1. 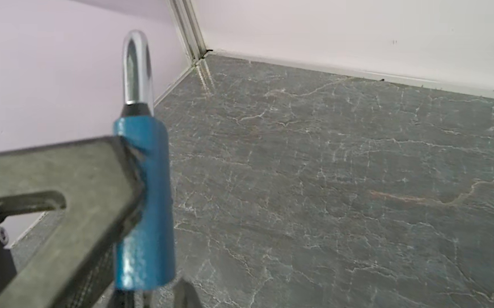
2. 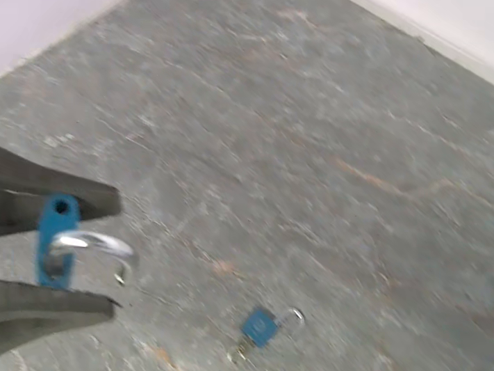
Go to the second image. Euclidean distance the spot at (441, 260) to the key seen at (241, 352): 20.3 cm
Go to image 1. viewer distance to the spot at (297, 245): 47.8 cm
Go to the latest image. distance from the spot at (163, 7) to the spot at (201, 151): 26.0 cm
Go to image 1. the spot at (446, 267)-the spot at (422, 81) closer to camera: The spot at (446, 267)
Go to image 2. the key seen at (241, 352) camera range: 42.4 cm
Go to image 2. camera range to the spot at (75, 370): 41.1 cm
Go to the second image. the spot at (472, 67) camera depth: 59.9 cm
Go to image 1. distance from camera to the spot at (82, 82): 64.2 cm
